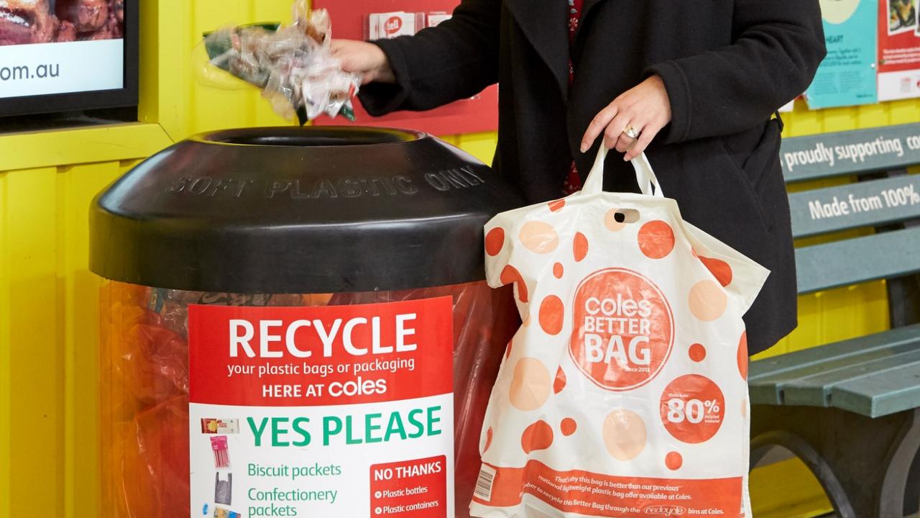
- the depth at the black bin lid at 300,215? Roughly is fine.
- The camera is 2.4 metres from the black bin lid at 300,215.
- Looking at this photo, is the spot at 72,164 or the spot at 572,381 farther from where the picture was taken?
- Looks like the spot at 72,164.
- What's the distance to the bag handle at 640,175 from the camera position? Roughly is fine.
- About 2.6 metres from the camera.
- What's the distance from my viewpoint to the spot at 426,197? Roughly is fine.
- About 2.5 metres.
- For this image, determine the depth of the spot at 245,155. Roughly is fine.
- Roughly 2.5 metres.
